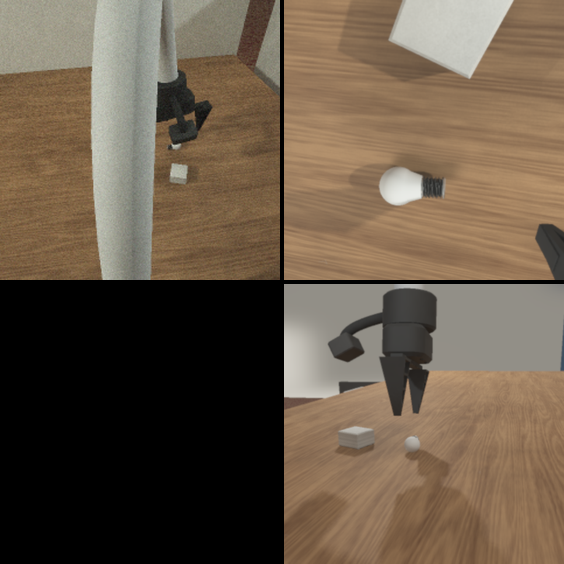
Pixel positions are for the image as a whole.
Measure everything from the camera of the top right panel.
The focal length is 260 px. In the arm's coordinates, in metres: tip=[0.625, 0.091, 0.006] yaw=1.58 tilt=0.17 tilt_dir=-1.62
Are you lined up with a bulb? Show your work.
Bulb: pixel (409, 186)
Spot straight below the gripper: (416, 178)
Error right in the picture: about -0.003 m
Error up in the picture: about -0.002 m
Picture right, in the arm's axes = (cos(yaw), sin(yaw)) = (cos(1.58), sin(1.58)) = (-0.009, 1.000)
Picture up, in the arm's axes = (-sin(yaw), cos(yaw)) = (-1.000, -0.009)
Move = error right * picture right + error up * picture up = -0.003 * (-0.009, 1.000) + (-0.002) * (-1.000, -0.009) = (0.002, -0.003) m
Target = tip + move = (0.625, 0.091) + (0.002, -0.003) = (0.627, 0.088) m
Length of the move = sqrt(0.002^2 + (-0.003)^2) = 0.004 m
Lined up (within 0.02 m)? 0.004 < 0.02, so yes
